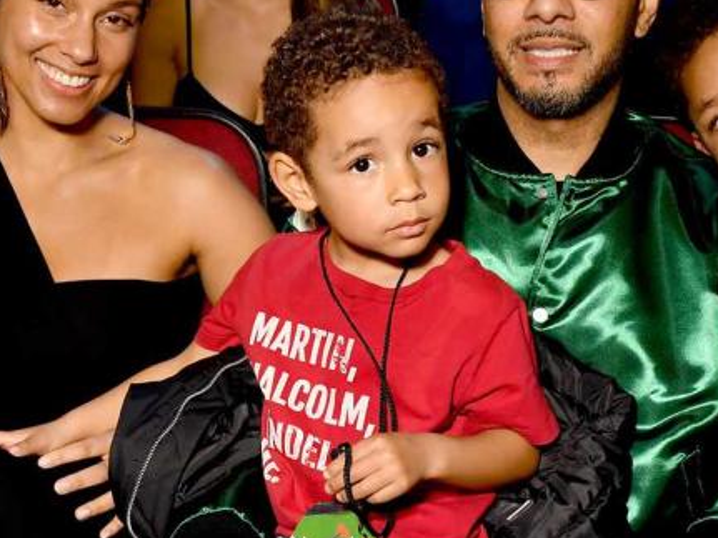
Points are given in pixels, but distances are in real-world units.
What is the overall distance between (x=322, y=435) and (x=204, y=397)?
0.66ft

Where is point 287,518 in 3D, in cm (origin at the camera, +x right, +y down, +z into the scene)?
(-11, 37, 173)

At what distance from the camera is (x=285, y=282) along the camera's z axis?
5.98 ft

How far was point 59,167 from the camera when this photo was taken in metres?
2.16

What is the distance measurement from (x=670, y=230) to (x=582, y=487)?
19.7 inches

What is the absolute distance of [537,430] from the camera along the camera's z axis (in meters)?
1.63

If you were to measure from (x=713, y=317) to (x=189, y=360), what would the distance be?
859mm

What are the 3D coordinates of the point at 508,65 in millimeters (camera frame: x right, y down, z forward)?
(260, -351, 2025)

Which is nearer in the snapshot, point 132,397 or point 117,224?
point 132,397

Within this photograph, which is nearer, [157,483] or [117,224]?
[157,483]

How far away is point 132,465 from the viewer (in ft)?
5.64

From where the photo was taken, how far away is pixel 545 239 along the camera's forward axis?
76.0 inches

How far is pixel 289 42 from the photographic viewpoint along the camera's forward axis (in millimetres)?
1808

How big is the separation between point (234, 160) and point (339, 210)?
66cm

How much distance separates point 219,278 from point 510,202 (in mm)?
543

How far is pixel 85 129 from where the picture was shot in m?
2.18

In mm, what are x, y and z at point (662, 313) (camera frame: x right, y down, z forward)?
(493, 73, 1865)

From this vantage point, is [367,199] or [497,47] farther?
[497,47]

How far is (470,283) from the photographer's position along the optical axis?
5.58ft

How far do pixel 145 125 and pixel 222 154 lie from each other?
155 millimetres

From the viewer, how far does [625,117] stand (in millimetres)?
2034
